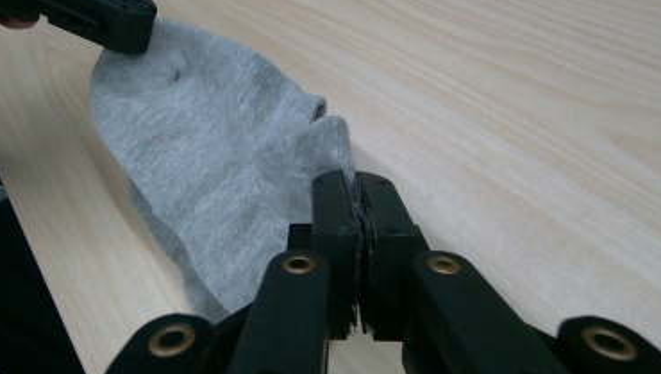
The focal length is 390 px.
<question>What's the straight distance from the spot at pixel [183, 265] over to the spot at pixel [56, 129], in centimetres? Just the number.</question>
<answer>15.2</answer>
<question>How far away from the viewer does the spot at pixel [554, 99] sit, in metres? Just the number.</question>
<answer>0.198</answer>
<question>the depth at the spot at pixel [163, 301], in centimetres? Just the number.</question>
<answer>17.7</answer>
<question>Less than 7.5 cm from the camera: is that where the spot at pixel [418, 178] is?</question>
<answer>No</answer>
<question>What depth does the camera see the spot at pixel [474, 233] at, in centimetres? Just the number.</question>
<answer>17.0</answer>
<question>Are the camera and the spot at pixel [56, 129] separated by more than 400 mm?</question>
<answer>No</answer>
